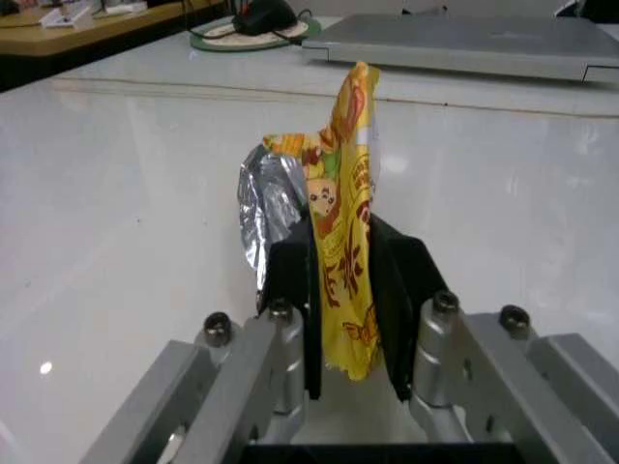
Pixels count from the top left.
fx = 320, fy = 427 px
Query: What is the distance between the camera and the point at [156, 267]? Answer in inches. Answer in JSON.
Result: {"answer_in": 5.8}
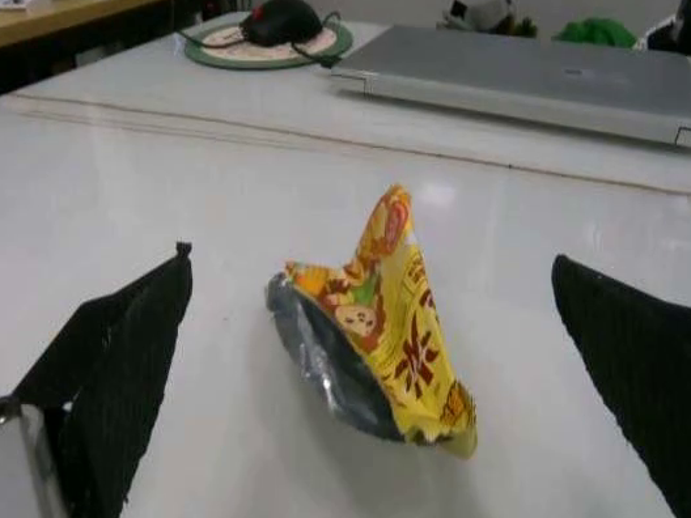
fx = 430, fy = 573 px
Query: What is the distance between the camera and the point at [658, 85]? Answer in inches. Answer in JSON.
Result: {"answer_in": 13.6}
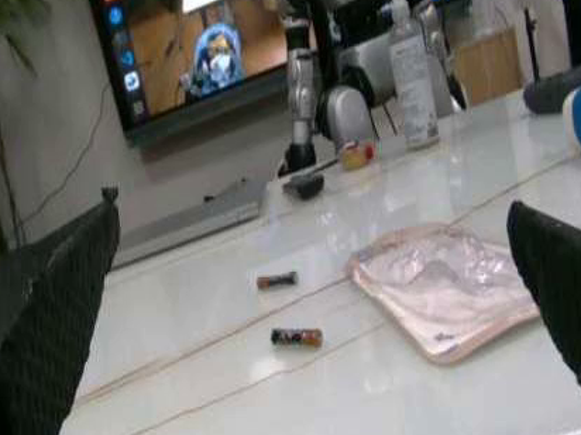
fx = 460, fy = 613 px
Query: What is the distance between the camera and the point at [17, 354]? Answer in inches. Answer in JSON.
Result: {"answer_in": 2.9}
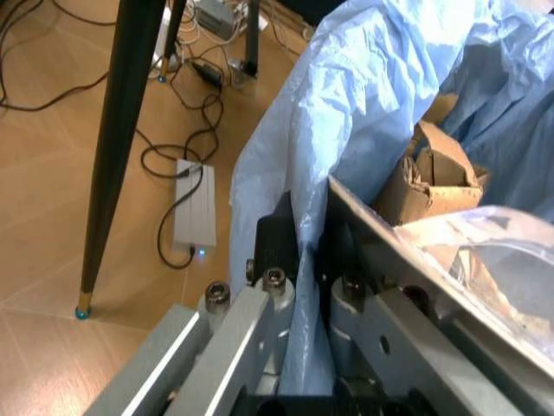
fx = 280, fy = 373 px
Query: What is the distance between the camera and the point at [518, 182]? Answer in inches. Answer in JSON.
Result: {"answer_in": 6.6}
